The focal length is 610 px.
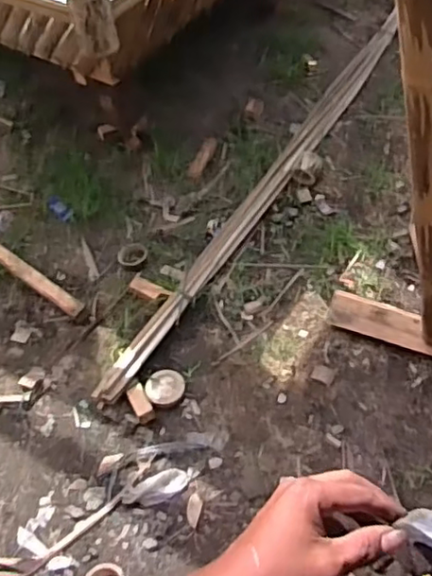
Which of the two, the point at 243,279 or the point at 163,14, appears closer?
the point at 243,279

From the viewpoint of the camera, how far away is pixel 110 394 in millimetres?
1759

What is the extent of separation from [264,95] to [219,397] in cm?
144.6

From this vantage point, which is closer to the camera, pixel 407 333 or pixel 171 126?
pixel 407 333

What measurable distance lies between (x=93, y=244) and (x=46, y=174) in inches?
15.24

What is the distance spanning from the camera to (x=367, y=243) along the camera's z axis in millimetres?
2045

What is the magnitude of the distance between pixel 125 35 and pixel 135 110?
0.34 meters

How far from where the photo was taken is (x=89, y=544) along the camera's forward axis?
158.9 cm

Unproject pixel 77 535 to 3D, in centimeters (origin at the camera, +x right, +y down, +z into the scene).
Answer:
(-33.2, 60.1, 160.6)

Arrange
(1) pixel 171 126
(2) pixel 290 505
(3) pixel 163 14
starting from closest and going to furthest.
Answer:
(2) pixel 290 505 → (3) pixel 163 14 → (1) pixel 171 126

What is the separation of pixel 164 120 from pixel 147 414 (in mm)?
1268

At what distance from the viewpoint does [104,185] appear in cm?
232.5

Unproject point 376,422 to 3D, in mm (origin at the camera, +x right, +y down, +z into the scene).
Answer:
(433, 359, 1649)

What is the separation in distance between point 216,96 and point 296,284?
103.5cm

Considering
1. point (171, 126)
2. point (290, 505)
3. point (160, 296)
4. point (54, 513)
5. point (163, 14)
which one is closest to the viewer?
point (290, 505)

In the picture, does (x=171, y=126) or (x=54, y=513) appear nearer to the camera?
(x=54, y=513)

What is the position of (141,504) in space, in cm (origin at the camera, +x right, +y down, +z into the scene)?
(-18.2, 53.8, 162.1)

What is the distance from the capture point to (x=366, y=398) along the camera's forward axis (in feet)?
5.55

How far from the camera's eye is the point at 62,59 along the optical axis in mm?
2185

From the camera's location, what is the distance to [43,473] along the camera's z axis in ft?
5.62

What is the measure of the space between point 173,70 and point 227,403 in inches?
55.79

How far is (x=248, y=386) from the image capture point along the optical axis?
176.3cm

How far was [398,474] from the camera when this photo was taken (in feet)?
5.15
